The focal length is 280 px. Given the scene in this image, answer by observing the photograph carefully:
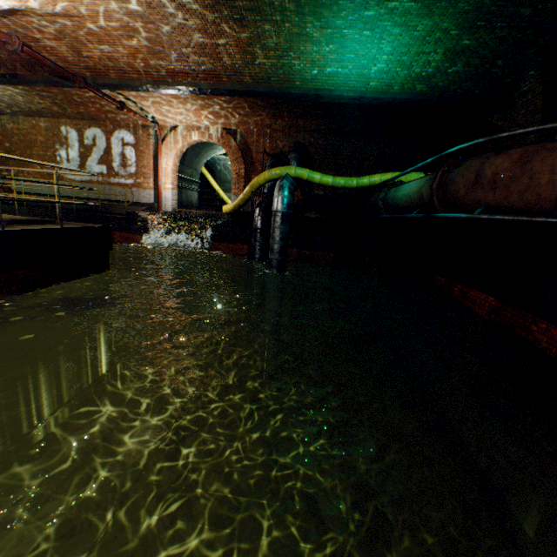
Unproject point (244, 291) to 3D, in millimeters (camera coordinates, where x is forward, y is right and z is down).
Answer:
(12695, -1527, 575)

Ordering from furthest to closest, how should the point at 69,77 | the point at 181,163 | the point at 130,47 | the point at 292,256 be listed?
the point at 181,163
the point at 292,256
the point at 69,77
the point at 130,47

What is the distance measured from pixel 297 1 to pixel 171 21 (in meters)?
3.00

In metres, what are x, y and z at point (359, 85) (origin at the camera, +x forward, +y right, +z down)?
(7.98, 2.31, -5.53)

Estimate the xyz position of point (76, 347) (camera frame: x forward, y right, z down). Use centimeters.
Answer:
(704, -511, 175)

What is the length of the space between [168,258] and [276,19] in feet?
32.1

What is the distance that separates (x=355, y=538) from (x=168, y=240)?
11957 millimetres

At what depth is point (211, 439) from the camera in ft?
24.7

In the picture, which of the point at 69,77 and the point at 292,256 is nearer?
the point at 69,77

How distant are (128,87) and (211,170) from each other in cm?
1475

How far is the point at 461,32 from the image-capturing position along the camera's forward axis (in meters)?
5.90

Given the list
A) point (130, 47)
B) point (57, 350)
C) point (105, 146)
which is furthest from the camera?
point (105, 146)

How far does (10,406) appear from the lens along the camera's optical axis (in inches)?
218

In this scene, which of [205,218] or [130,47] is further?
[205,218]

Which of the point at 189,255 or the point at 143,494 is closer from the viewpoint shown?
the point at 143,494

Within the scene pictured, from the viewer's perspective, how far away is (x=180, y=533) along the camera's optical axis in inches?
207

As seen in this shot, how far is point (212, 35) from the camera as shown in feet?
22.0

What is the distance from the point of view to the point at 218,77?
828 centimetres

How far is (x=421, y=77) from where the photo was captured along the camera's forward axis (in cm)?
745

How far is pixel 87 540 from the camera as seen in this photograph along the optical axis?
4.85 metres

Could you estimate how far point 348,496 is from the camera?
6129mm

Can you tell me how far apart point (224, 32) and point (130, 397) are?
32.2 ft

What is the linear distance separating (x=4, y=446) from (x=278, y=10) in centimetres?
1035
